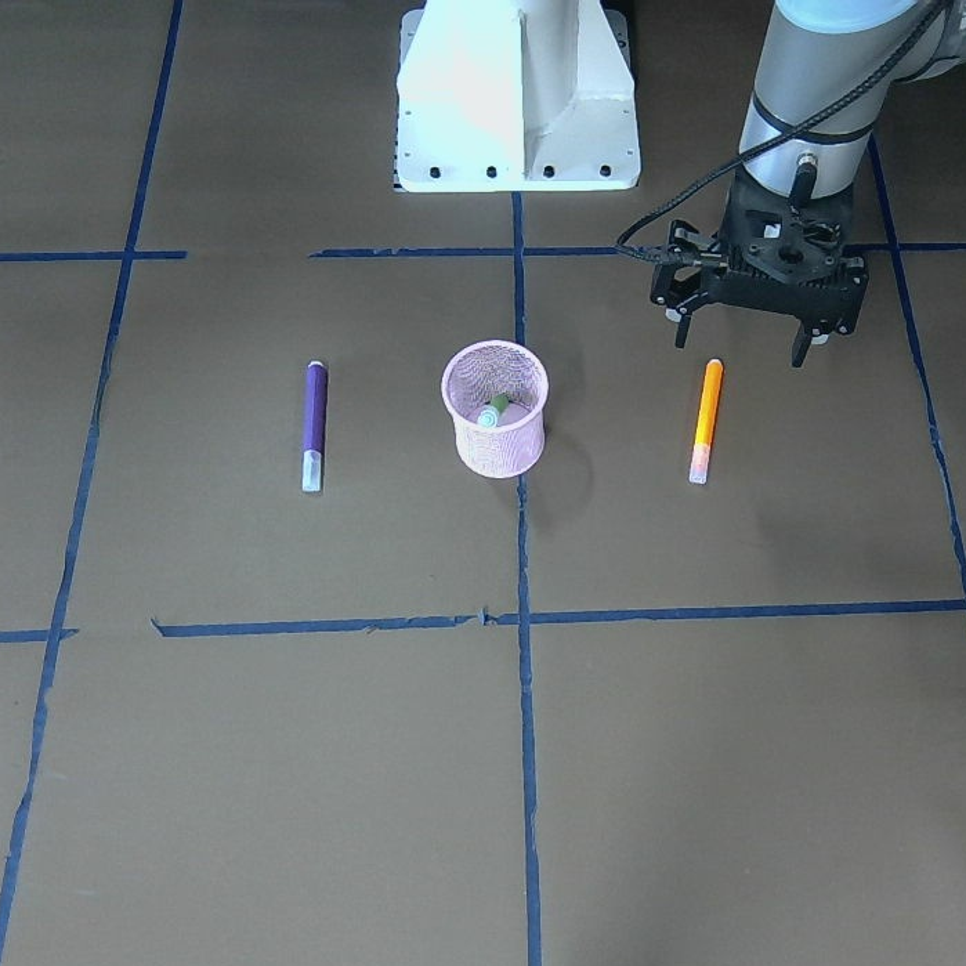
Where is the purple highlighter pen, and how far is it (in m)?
(315, 420), 0.894 m
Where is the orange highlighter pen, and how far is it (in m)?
(712, 386), 0.931 m
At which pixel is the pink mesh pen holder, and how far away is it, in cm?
(496, 390), 90.1 cm
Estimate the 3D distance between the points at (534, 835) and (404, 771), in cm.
11.8
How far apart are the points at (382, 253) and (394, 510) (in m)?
0.29
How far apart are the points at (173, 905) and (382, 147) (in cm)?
77.4
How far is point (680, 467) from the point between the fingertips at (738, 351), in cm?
17.6
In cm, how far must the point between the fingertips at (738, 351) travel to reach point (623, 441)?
19.2
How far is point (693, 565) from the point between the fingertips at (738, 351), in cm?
21.1
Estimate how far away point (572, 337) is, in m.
0.96
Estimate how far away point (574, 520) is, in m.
0.88
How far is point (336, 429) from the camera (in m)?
0.90
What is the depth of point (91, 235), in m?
0.97
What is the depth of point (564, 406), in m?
0.93
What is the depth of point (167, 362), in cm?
92.3
